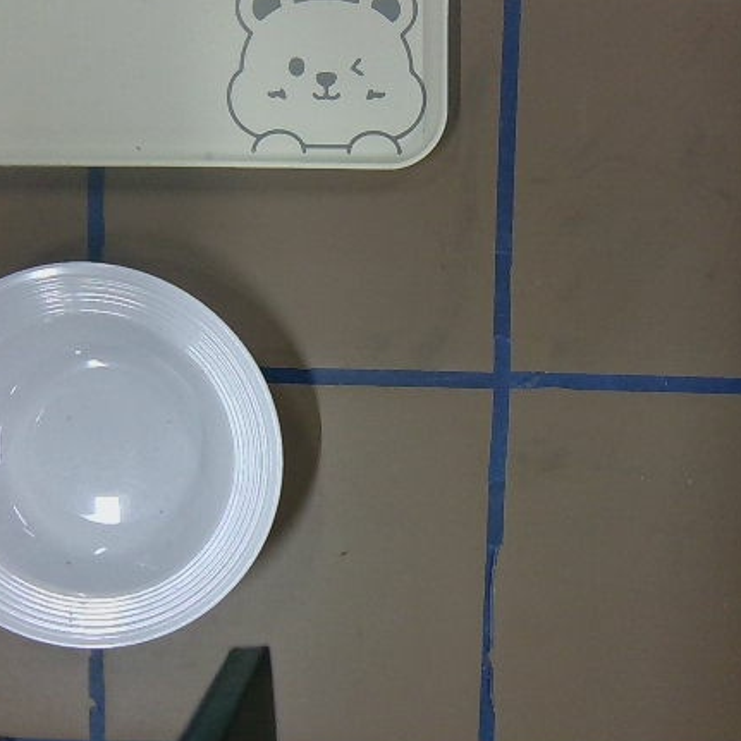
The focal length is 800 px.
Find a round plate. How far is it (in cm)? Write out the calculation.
Position in the image: (91, 432)
Opposite edges: (90, 263), (90, 647)
Size in the image = 647 - 263 = 384 px
Physical size ≈ 22.5 cm
Distance from the camera = focal length · physical size / size in the image = 800 · 22.5 / 384 = 46.9 cm
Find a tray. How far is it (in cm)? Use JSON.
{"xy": [244, 62], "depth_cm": 47.0}
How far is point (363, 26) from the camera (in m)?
0.470
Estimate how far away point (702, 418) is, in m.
0.493
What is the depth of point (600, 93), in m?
0.477
